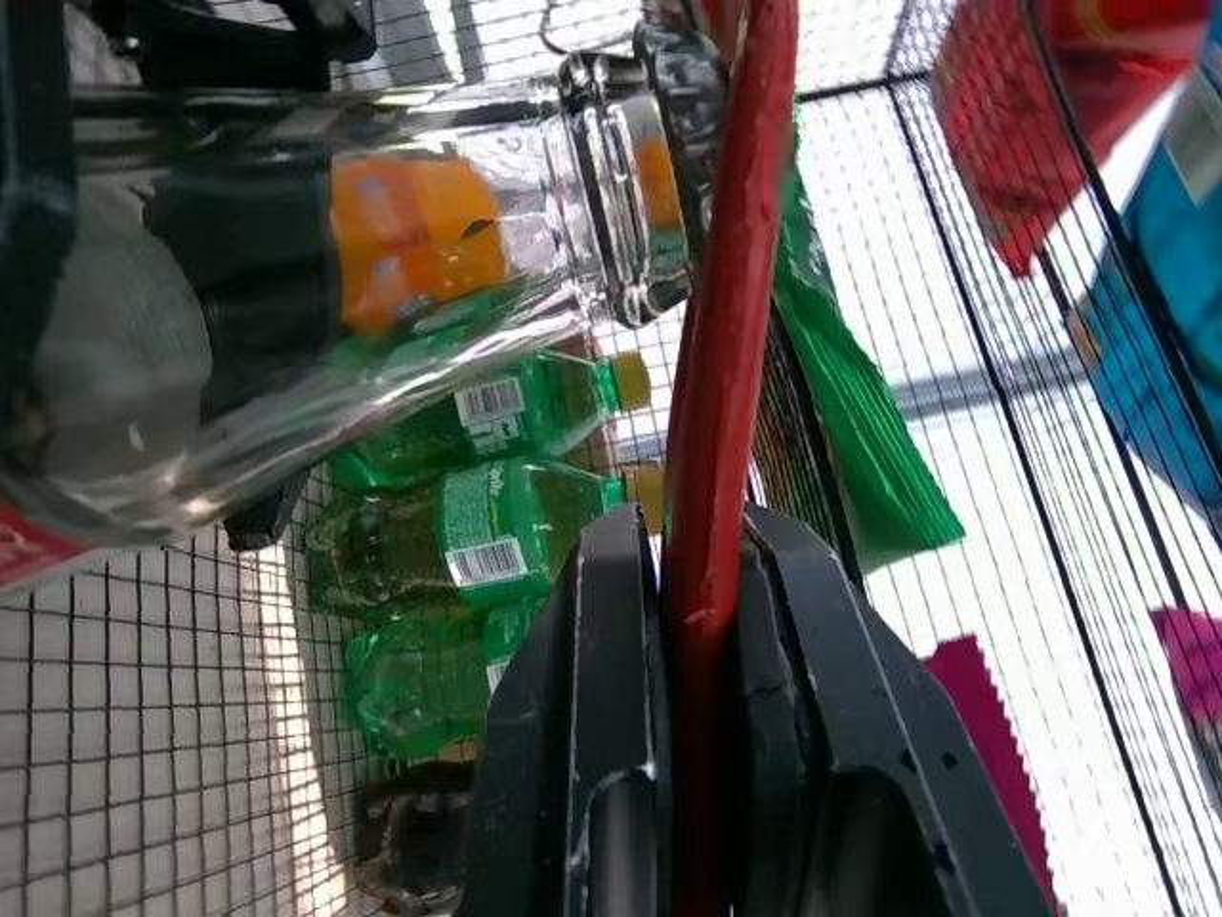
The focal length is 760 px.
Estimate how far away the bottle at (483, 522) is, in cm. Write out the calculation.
Physical span: about 6.3 cm
Edges: (472, 468), (501, 602)
Span in the image = sqrt((501 - 472)^2 + (602 - 468)^2) = 137 px
Depth = focal length * physical span / span in the image = 760 * 6.3 / 137 = 34.9 cm
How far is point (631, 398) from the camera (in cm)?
39.9
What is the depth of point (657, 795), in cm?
5.7
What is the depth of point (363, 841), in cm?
32.6
